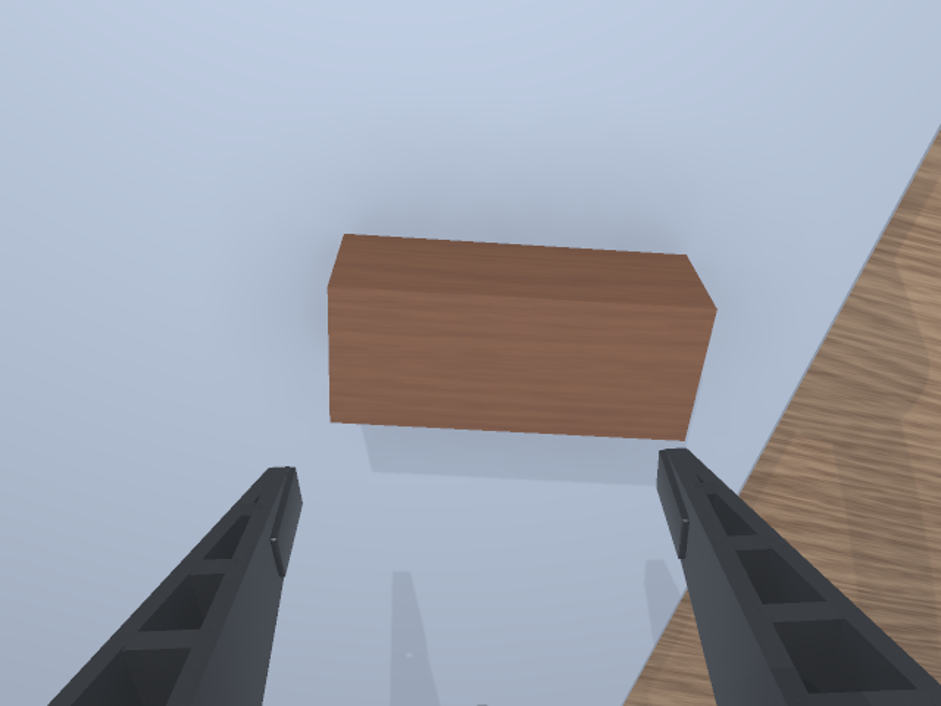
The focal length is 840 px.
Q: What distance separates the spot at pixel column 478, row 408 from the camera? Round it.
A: 21 centimeters.
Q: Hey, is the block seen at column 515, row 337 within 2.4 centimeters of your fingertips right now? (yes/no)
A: No.
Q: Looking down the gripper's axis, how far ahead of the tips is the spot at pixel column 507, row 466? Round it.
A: 7 centimeters.
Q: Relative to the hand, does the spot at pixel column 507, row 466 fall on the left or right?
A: Right.
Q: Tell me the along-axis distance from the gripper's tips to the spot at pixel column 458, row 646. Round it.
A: 7 centimeters.
